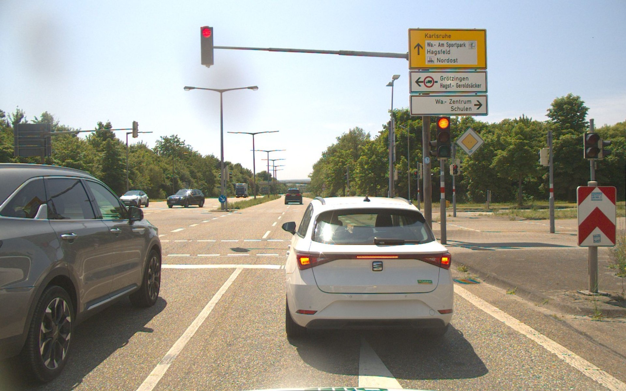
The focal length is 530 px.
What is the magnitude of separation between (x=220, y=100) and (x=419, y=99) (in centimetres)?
2604

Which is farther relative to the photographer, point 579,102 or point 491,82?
point 579,102

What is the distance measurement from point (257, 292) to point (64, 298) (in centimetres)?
382

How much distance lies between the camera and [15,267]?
3754 mm

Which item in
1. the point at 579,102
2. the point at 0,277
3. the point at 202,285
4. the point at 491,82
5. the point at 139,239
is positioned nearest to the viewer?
the point at 0,277

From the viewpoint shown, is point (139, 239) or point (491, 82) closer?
point (139, 239)

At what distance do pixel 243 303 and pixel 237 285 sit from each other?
4.28 feet

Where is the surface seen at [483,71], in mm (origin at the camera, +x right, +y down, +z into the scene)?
(5369, -3735, 17118)

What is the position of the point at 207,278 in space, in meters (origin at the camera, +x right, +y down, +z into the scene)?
(-1.91, 1.41, 9.07)

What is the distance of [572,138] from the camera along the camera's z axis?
5340cm

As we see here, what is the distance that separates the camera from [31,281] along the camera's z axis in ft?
12.7

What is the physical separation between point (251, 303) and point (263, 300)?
218mm

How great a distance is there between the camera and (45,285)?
409 cm

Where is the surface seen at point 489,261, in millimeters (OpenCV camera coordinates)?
(3406, 1317, 10484)

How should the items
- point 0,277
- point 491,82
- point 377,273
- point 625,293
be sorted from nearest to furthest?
point 0,277 < point 377,273 < point 625,293 < point 491,82

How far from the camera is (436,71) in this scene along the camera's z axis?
1699cm

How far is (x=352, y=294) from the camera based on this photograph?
4724 mm

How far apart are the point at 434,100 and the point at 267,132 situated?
54.5 m

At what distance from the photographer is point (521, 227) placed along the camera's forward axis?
70.9 feet

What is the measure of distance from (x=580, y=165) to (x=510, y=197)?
7.63 m

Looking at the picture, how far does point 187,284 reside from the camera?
8.74 meters

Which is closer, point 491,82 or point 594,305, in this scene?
point 594,305

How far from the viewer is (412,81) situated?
16914 mm
